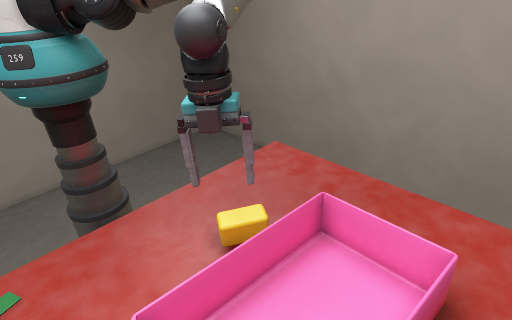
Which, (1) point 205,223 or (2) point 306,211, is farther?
(1) point 205,223

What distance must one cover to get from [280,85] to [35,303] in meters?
1.887

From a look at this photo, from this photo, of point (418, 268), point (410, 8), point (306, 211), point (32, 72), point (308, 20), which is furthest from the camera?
point (308, 20)

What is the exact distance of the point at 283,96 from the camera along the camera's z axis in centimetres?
222.7

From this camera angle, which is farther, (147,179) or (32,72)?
(147,179)

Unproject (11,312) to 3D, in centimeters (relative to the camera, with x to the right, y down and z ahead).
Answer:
(-37.8, 23.6, 52.5)

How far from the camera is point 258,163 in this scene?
872 mm

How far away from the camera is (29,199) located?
2.212 metres

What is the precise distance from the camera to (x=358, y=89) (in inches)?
70.41

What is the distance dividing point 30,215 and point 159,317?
2070mm

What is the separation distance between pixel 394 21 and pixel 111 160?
206.6cm

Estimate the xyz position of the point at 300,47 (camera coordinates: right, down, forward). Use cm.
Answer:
(25.8, -65.3, 196.8)

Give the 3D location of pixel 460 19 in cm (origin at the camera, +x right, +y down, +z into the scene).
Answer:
(80.1, -55.0, 132.9)

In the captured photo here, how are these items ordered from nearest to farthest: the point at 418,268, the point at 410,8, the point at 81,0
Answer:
1. the point at 418,268
2. the point at 81,0
3. the point at 410,8

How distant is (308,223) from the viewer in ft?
1.890

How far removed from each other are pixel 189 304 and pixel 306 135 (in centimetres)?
185.2

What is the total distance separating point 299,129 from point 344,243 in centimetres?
169.3

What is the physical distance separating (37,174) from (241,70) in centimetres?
153.1

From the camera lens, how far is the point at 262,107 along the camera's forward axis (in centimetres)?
242.9

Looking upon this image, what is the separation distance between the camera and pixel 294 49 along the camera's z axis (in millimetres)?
2006

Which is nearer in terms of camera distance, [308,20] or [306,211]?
[306,211]

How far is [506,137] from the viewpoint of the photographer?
136.6cm

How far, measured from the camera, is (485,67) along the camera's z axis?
4.357 feet
